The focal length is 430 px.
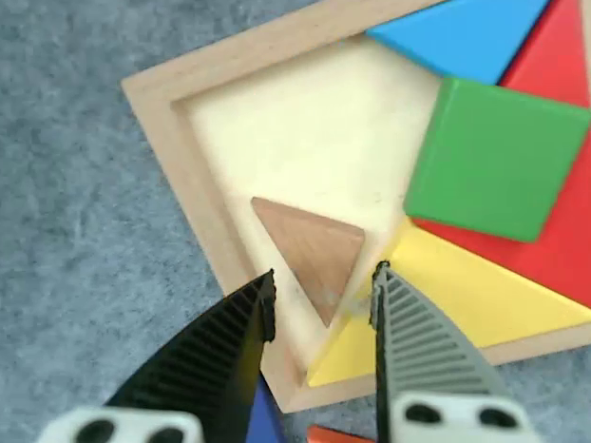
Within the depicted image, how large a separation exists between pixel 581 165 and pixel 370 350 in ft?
0.270

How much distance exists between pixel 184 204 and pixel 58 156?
0.139 ft

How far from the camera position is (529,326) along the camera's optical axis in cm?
13.4

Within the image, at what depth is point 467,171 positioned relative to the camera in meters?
0.109

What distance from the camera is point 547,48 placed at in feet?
0.342

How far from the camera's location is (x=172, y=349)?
3.68 inches

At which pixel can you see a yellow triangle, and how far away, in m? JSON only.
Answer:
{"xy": [470, 298], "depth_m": 0.131}

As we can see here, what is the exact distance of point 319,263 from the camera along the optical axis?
0.131 metres

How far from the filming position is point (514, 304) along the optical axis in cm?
13.1

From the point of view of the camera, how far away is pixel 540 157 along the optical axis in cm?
10.6

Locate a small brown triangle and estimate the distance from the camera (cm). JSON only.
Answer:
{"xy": [314, 252], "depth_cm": 13.0}

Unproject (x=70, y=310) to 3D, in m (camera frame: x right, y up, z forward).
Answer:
(-0.079, -0.031, 0.152)

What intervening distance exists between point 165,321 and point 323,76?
9.9 cm

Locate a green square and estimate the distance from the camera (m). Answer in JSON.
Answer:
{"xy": [499, 156], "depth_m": 0.107}

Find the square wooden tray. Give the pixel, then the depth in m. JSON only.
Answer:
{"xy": [158, 119], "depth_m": 0.118}

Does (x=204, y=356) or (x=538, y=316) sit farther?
(x=538, y=316)

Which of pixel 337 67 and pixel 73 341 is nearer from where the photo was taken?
pixel 337 67

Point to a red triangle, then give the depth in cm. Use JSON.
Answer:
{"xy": [565, 241], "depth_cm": 12.2}

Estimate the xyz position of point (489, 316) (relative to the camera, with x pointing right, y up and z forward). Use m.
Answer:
(0.060, -0.029, 0.133)

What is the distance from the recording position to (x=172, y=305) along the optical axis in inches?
5.89

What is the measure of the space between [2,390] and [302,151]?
5.98 inches

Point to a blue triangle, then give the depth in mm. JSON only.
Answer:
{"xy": [470, 33], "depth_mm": 104}

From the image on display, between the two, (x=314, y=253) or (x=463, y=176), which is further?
(x=314, y=253)
